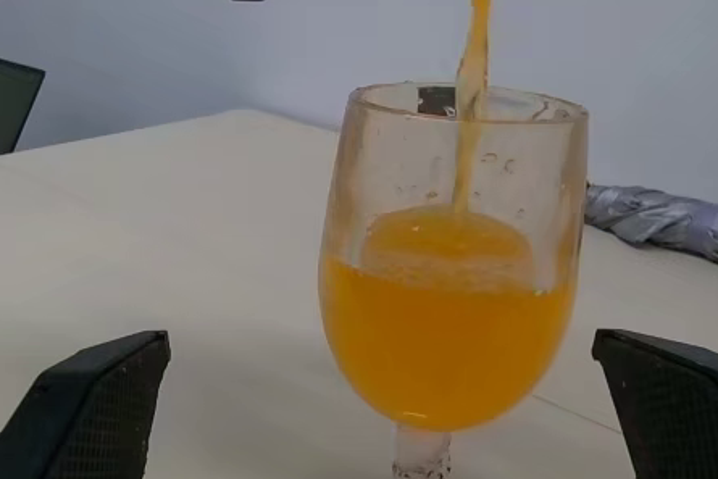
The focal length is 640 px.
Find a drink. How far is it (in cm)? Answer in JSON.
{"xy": [442, 331], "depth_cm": 15.4}
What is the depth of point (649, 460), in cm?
8.7
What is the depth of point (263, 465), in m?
0.280
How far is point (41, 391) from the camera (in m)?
0.074
